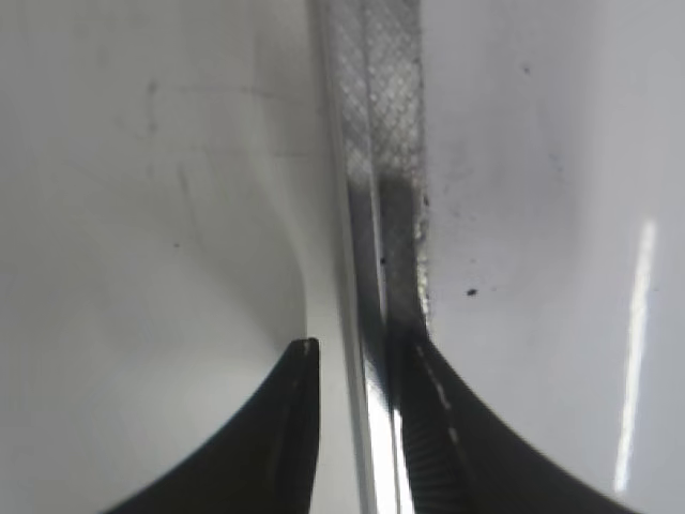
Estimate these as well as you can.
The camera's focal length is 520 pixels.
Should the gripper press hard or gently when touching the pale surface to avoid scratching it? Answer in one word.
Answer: Gently
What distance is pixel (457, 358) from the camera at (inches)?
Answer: 5.0 inches.
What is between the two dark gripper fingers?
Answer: A long, shiny grey strip
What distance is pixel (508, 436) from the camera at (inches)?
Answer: 3.1 inches.
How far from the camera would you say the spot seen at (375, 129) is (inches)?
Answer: 4.0 inches.
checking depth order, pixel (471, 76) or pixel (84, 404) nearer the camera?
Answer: Pixel (471, 76).
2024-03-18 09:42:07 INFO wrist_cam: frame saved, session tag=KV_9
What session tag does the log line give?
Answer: KV_9
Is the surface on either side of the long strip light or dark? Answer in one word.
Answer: Light
